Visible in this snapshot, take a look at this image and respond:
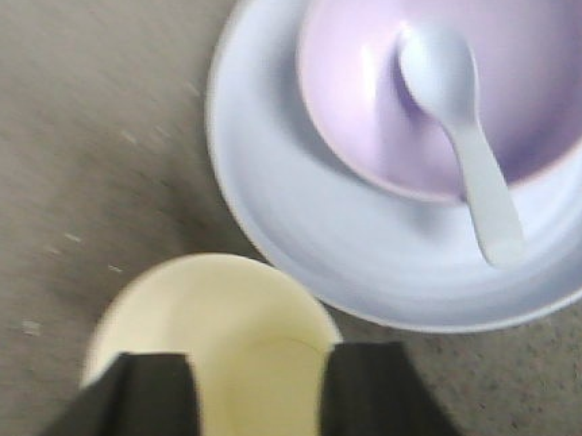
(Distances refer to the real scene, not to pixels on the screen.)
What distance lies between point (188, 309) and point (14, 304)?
0.169m

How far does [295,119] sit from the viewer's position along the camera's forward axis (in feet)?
1.197

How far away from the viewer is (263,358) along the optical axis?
1.008 ft

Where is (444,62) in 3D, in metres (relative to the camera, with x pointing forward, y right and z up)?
(0.357, 0.081, 0.082)

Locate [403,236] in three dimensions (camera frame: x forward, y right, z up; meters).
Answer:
(0.343, 0.057, -0.010)

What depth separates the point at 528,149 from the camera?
318mm

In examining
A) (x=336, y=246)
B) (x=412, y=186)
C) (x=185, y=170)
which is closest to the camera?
(x=412, y=186)

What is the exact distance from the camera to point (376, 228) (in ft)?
1.134

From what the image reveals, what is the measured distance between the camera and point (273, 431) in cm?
29.9

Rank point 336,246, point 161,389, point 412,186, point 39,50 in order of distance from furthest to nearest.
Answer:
point 39,50, point 336,246, point 412,186, point 161,389

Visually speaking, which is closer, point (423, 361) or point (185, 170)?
point (423, 361)

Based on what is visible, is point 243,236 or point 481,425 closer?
point 481,425

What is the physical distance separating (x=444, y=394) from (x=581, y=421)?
0.195ft

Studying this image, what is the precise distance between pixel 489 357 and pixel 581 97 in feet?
0.414

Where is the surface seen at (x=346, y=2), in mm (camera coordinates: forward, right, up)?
(333, 27, 106)

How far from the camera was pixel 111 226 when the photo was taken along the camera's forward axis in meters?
0.376

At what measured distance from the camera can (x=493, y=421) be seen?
31.6 centimetres

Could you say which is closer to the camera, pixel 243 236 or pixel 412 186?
pixel 412 186

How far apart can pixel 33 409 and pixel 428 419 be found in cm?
32.2

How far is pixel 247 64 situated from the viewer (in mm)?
365

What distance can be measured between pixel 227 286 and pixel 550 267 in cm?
15.8

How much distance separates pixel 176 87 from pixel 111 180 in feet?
0.220

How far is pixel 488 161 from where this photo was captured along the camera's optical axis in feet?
0.929
